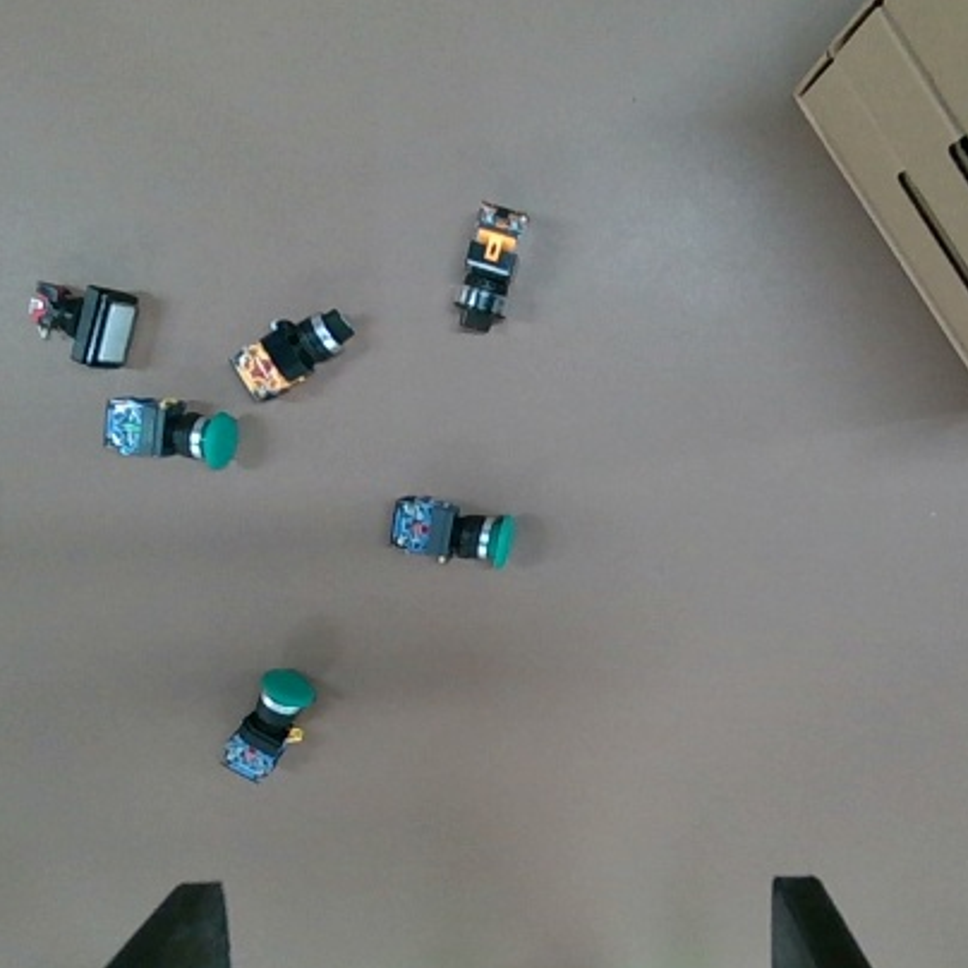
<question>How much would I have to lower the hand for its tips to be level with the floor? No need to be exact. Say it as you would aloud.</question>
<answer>Forty-nine centimetres.</answer>
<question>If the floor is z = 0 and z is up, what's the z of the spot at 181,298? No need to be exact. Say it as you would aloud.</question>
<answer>Zero centimetres.</answer>
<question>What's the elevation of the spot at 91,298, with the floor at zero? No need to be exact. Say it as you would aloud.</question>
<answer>Three centimetres.</answer>
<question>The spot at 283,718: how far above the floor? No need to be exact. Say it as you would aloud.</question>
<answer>Three centimetres.</answer>
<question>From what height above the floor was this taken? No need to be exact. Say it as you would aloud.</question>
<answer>Sixty-three centimetres.</answer>
